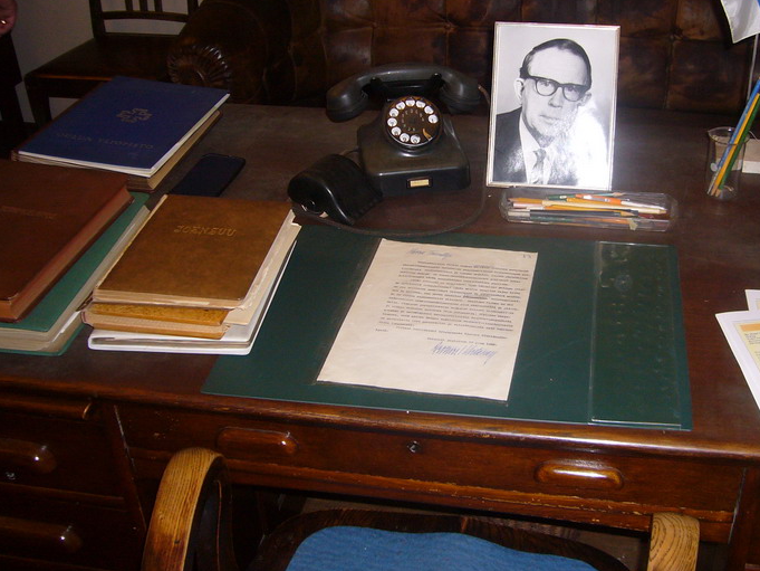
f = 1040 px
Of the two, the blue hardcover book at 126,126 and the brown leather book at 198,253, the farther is the blue hardcover book.
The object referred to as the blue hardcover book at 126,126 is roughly 0.3 m long.
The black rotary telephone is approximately 0.2 m in width.
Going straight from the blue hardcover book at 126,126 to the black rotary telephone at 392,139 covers 0.4 m.
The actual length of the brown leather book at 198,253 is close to 0.3 m.
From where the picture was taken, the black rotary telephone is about 1.6 m away.
